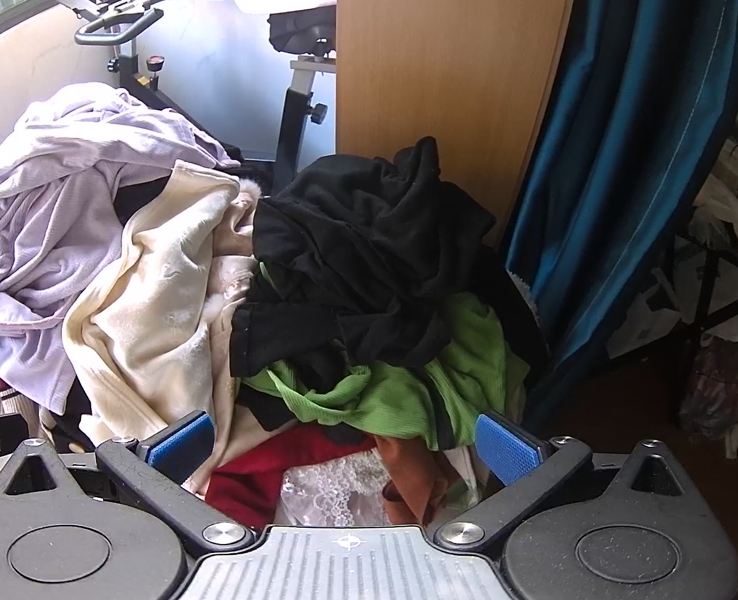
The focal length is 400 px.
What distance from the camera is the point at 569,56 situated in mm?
424

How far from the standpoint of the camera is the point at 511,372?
0.426 meters

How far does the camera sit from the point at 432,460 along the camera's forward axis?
392 mm

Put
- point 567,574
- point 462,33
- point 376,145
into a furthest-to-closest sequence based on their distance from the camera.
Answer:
point 376,145
point 462,33
point 567,574

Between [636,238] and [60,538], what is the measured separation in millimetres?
437

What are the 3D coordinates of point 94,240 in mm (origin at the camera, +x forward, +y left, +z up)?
(420, 342, 78)

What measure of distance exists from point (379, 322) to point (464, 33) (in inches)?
15.23

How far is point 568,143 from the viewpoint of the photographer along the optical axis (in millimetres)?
514

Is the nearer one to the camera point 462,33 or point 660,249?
point 660,249

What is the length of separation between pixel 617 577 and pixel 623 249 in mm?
404

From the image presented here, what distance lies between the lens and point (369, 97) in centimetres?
54.6

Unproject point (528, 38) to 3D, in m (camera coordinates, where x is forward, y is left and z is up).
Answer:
(0.416, -0.212, 0.339)

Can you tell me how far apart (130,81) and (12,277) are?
90.5cm

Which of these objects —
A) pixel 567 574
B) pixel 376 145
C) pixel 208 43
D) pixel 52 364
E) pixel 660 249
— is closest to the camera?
pixel 567 574

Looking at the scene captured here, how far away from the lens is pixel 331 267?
39.7 centimetres

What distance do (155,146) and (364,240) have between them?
312 millimetres

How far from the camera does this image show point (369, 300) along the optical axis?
40.3 centimetres

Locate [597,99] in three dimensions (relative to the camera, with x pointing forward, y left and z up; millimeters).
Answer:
(441, -318, 275)

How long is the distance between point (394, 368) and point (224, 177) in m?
0.329

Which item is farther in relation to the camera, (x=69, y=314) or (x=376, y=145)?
(x=376, y=145)

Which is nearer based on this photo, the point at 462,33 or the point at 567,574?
the point at 567,574

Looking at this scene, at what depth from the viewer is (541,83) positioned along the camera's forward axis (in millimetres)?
461

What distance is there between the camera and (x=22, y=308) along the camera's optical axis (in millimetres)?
356
